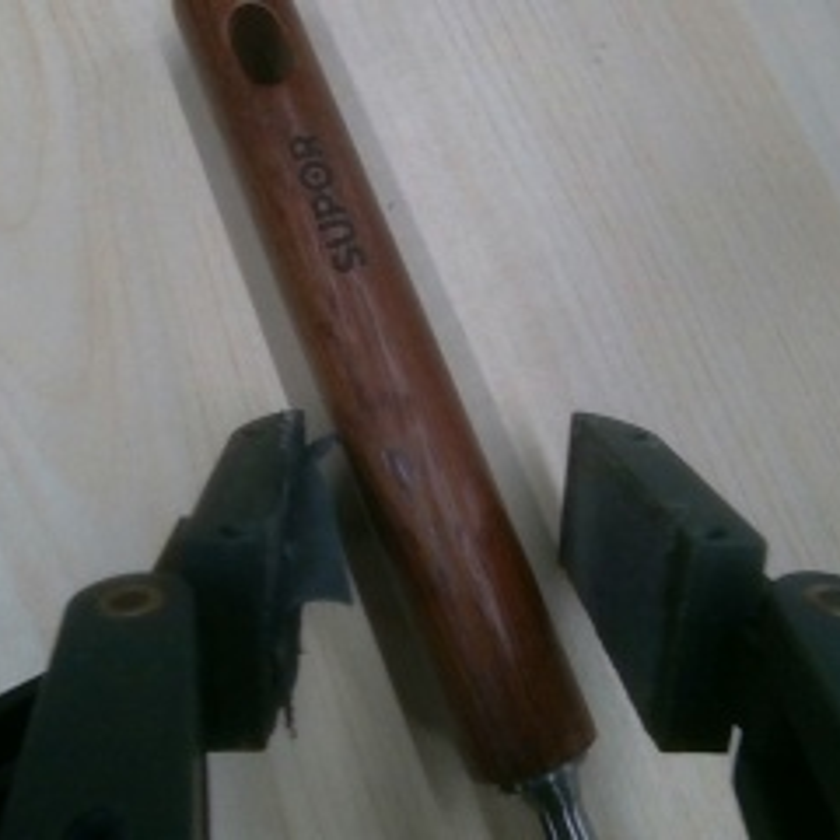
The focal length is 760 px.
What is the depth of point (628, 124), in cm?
12.7
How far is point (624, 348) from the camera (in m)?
0.12
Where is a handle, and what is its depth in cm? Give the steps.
Pixel: (379, 369)
Opposite edges: (328, 401), (438, 357)
Size in pixels = sqrt((438 - 328)**2 + (401 - 357)**2) = 118 px
Physical size ~ 1.6 cm
Depth = focal length * physical size / size in pixels = 760 * 1.6 / 118 = 10.3 cm
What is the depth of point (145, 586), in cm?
6.7
